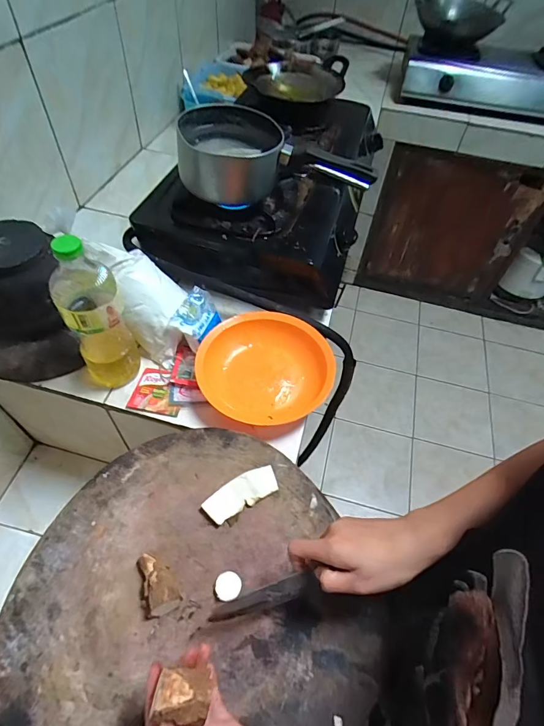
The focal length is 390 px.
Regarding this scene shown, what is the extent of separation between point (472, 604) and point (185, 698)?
0.226 metres

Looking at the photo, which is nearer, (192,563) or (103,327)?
(192,563)

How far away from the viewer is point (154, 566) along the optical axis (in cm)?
39.3

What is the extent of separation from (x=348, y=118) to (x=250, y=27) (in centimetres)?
62.5

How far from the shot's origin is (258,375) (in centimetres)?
62.3

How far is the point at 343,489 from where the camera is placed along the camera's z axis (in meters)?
1.297

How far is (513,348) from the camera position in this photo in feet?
5.590

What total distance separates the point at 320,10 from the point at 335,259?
1206 millimetres

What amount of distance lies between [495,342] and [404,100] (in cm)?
104.7

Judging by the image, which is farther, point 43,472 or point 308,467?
point 308,467

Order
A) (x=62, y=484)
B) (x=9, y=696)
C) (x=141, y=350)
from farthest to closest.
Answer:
(x=62, y=484)
(x=141, y=350)
(x=9, y=696)

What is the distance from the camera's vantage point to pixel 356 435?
4.559ft

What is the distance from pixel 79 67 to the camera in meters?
0.737

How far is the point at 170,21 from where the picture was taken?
36.22 inches

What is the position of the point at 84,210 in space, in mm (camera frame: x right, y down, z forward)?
(-388, -317, 806)

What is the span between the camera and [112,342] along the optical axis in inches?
22.04

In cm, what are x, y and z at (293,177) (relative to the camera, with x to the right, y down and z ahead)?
(4.0, -35.1, 73.7)

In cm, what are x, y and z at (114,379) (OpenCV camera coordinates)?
(-23.4, 2.5, 58.0)

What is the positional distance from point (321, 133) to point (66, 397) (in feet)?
2.431

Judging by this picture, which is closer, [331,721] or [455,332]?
[331,721]

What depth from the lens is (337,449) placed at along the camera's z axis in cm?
135.1

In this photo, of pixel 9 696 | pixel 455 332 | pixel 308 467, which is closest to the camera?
pixel 9 696

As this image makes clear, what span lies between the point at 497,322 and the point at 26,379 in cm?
185.4
